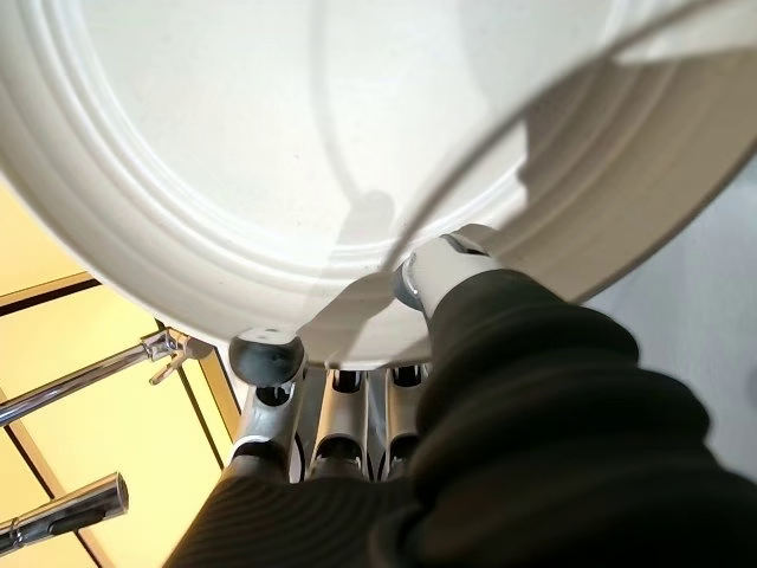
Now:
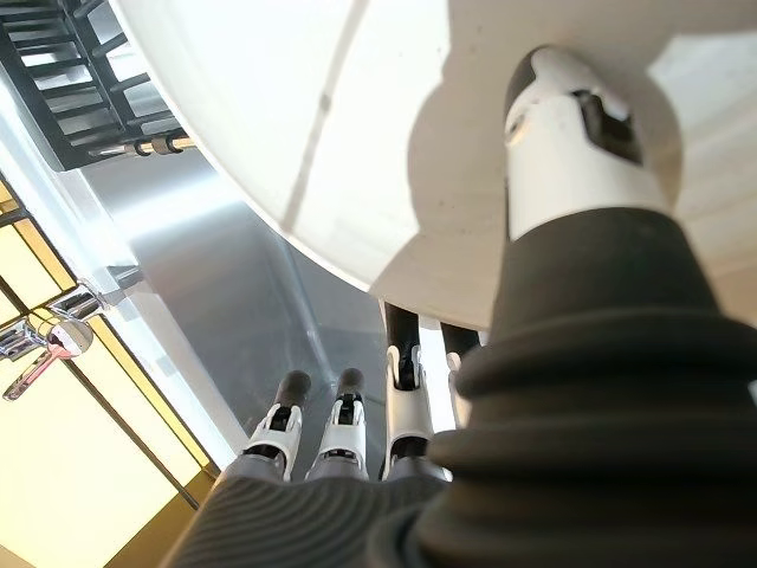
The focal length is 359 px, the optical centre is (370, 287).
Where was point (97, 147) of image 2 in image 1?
hidden
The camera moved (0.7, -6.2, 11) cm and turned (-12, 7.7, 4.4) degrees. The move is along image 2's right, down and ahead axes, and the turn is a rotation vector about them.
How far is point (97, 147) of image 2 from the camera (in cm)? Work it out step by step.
Same point in image 1: hidden, so can't triangulate
Estimated depth: about 33.3 cm
